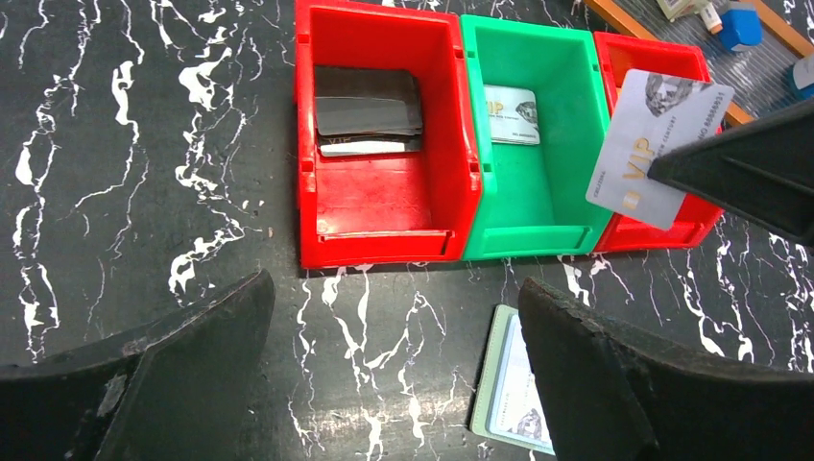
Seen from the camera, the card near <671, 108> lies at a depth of 9.0 inches.
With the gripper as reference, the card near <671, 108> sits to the right.
